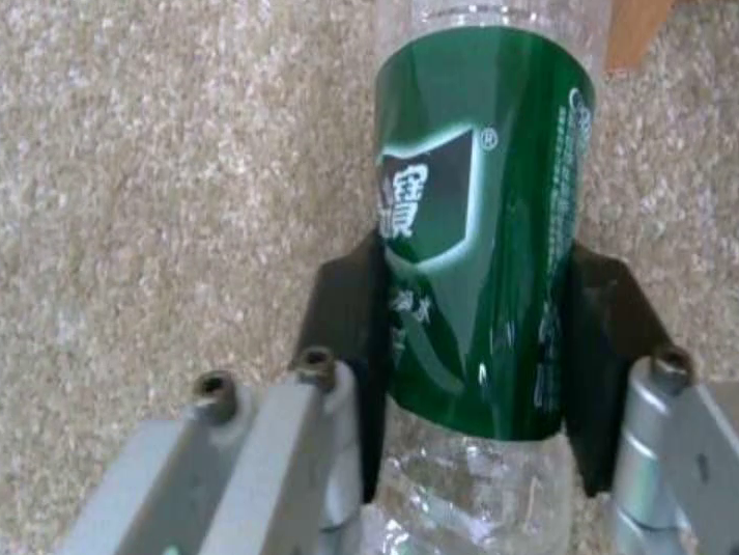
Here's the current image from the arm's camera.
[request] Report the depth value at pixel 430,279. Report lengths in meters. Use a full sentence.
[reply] The z-distance from the camera to pixel 430,279 is 0.105 m.
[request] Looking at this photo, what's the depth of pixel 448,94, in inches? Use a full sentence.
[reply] Looking through the camera, pixel 448,94 is about 4.0 in away.
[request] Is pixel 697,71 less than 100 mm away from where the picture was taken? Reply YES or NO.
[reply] NO
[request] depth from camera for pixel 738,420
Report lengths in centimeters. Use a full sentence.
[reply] Looking through the camera, pixel 738,420 is about 6.5 cm away.
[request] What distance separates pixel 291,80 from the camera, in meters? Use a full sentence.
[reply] The distance from the camera to pixel 291,80 is 0.174 m.
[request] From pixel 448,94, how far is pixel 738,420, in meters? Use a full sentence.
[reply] The straight-line distance between pixel 448,94 and pixel 738,420 is 0.067 m.
